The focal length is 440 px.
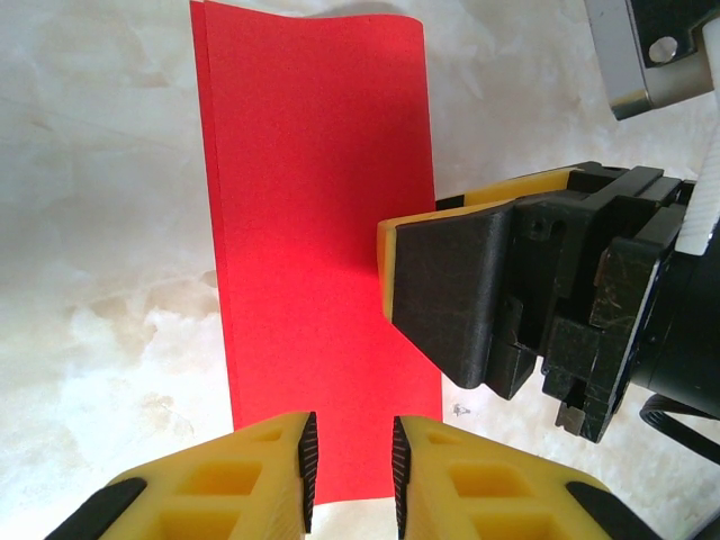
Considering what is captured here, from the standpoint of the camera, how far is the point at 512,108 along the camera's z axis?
237 mm

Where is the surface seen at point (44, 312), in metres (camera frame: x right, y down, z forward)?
(-0.095, 0.012, 0.134)

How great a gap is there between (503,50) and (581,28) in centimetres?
7.4

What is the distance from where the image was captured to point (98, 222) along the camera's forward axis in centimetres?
14.0

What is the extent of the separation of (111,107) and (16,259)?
0.180ft

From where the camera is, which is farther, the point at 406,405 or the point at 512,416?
the point at 512,416

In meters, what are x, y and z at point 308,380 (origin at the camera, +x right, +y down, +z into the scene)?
(-0.018, 0.044, 0.183)

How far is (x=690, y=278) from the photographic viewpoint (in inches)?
4.44

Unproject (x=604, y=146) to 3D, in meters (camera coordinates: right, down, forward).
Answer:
(0.163, -0.082, 0.284)

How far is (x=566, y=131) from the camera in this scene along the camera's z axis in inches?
10.34

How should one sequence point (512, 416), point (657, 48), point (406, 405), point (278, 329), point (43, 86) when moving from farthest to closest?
point (512, 416) > point (406, 405) > point (278, 329) > point (43, 86) > point (657, 48)

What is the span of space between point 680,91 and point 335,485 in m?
0.184

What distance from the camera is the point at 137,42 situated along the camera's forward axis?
0.143 m

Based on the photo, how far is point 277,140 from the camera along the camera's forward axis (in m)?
0.169

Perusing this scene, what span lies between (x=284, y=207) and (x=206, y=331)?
0.055m

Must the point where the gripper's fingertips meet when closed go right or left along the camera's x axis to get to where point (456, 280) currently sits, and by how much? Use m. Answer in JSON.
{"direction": "right", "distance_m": 0.030}

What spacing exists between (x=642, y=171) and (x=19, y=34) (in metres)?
0.199

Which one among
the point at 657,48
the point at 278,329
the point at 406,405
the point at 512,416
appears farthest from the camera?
the point at 512,416

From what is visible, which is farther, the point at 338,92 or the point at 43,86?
the point at 338,92

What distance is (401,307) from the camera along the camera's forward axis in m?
0.152

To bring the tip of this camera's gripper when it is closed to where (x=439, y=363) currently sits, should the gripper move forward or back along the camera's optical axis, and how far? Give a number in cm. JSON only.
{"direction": "forward", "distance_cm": 5.3}

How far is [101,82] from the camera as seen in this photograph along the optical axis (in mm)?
138

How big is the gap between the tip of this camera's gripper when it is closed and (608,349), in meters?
0.063

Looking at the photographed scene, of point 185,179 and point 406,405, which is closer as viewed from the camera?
point 185,179

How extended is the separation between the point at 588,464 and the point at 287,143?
0.291 meters

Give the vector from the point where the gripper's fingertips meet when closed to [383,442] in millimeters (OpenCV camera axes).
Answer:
(13, 44, 112)

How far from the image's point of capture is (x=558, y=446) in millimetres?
279
